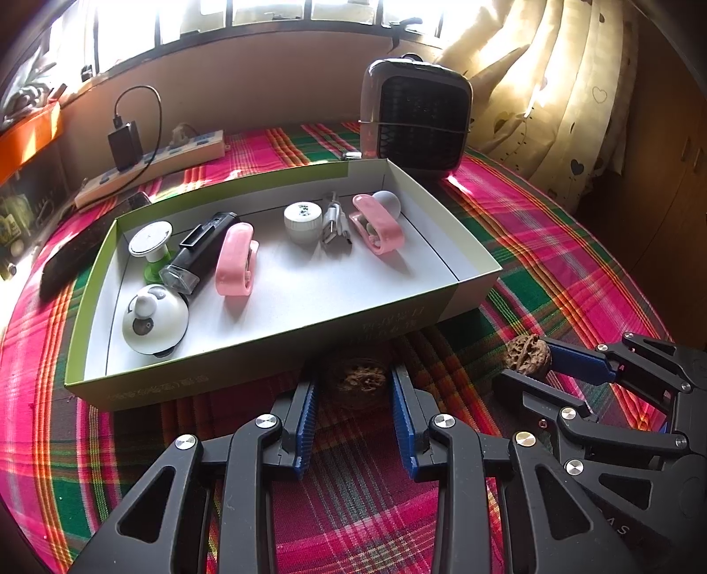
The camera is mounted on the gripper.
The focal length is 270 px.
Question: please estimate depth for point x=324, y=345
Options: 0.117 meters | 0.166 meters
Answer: 0.117 meters

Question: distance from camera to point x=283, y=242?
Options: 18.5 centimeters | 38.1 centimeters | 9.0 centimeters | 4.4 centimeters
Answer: 18.5 centimeters

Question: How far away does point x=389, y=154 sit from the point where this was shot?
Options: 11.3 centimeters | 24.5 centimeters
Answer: 24.5 centimeters

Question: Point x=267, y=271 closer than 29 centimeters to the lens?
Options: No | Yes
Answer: Yes

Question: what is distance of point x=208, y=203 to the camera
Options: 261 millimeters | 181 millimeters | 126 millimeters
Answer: 181 millimeters

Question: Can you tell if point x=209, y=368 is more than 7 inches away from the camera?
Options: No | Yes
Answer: No

